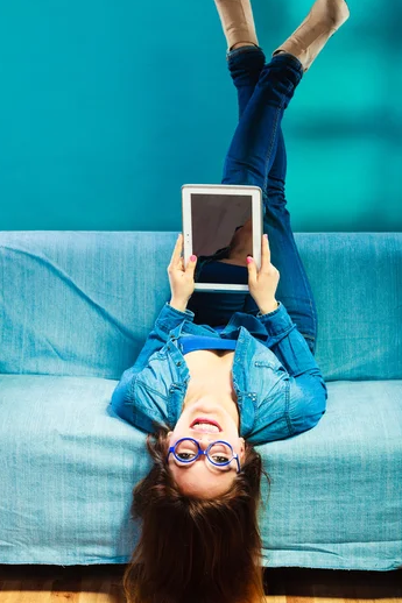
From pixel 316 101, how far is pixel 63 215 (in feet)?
3.05

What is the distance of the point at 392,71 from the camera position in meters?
2.88

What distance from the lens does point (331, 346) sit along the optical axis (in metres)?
2.71

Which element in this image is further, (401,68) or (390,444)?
(401,68)

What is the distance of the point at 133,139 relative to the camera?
3.00 metres

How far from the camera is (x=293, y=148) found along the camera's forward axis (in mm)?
2977

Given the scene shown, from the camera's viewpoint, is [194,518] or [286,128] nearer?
[194,518]

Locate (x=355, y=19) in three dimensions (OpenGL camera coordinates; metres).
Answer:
(0.49, 0.89, -2.84)

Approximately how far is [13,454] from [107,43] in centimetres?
138

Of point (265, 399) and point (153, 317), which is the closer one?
point (265, 399)

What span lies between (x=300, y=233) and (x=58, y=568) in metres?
1.21

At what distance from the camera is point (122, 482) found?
227cm

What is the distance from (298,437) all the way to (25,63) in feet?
5.08

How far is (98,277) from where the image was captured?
2.78 meters

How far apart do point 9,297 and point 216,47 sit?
40.8 inches

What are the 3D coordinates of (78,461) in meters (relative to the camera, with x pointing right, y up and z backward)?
(-0.31, -0.40, -2.27)

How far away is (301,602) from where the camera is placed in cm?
229

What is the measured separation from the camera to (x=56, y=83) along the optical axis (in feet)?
9.71

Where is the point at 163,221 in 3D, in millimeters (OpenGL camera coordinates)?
(-127, 271, -3068)

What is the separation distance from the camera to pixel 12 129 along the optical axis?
3.01 m

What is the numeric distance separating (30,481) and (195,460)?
0.48 metres
